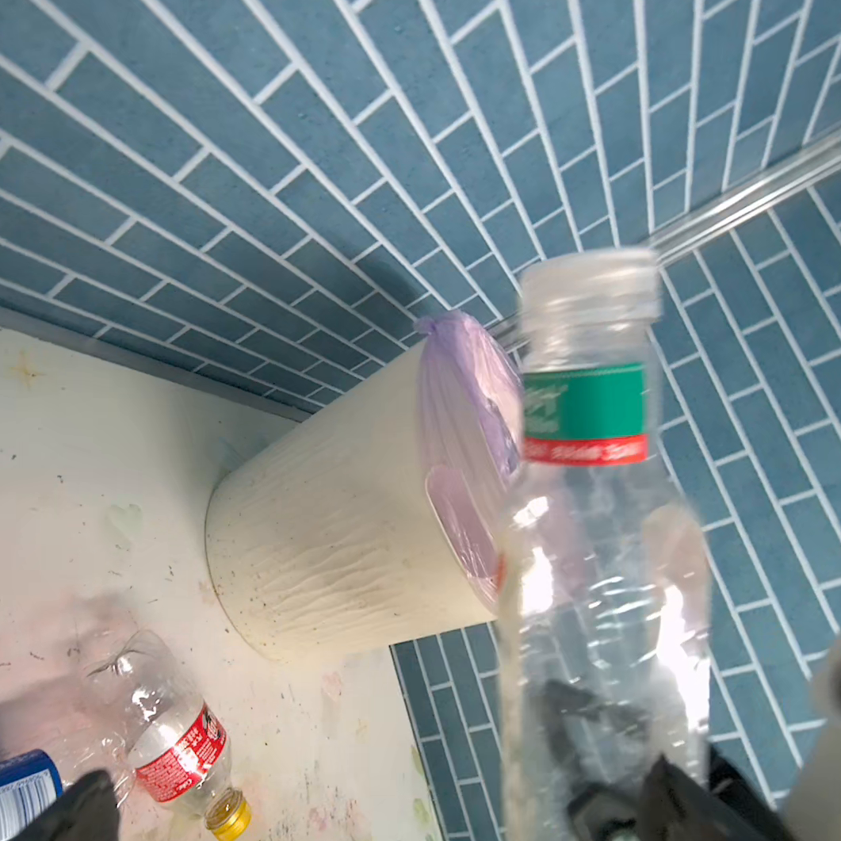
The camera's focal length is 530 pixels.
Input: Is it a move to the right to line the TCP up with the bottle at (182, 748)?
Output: No
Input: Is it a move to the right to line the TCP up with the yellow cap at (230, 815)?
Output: No
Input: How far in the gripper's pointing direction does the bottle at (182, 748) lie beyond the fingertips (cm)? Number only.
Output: 19.2
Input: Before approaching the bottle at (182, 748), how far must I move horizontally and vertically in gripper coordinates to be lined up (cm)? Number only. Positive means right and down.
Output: -13.0, 23.1
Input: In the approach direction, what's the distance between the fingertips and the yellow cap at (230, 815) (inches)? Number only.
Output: 7.6
